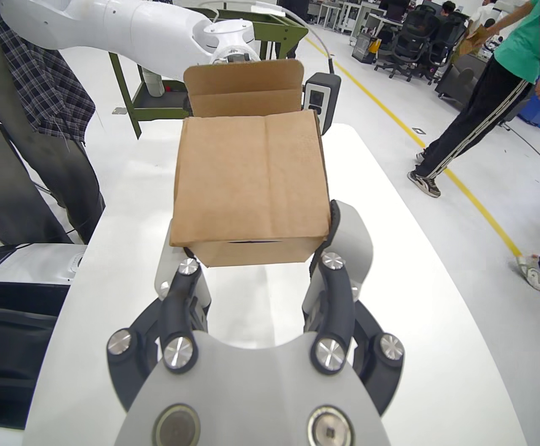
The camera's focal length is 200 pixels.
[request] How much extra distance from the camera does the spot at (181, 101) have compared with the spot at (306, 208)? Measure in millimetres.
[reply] approximately 903 millimetres
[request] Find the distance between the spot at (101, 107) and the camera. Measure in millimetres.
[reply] approximately 1917 millimetres
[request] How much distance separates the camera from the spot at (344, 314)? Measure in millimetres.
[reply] approximately 67 millimetres
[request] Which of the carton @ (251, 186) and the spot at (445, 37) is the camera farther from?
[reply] the spot at (445, 37)
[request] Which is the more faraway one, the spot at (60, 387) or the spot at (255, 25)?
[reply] the spot at (255, 25)
